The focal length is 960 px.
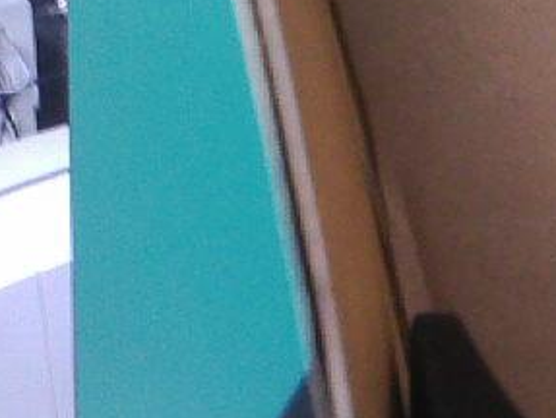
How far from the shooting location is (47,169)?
6.082 ft

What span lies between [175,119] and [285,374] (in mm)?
130

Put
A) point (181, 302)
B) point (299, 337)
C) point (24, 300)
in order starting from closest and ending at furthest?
1. point (299, 337)
2. point (181, 302)
3. point (24, 300)

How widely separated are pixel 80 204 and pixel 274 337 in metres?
0.163

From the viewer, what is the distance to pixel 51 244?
5.340 ft

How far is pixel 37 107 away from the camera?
2082 millimetres

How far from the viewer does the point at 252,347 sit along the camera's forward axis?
0.467 m

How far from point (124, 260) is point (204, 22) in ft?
0.563

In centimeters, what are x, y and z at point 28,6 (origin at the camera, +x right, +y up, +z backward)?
(-51.0, 42.0, -202.9)

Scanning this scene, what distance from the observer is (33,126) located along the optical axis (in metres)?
2.102

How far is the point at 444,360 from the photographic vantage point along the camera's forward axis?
102 mm

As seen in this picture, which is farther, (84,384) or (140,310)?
(84,384)

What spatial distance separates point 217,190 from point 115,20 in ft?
0.320

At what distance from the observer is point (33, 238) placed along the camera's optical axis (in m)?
1.643

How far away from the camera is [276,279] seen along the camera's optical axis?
1.424 ft

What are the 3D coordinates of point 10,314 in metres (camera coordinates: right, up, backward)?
(-0.405, -0.159, -1.553)

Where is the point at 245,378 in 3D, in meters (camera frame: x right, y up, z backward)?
(-0.015, -0.082, -0.481)

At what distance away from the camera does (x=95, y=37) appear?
0.484 metres

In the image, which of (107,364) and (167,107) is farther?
(107,364)

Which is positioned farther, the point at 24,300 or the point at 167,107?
the point at 24,300

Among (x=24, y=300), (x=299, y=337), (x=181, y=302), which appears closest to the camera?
(x=299, y=337)

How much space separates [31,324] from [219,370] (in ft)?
3.793

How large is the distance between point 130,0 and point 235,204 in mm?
107
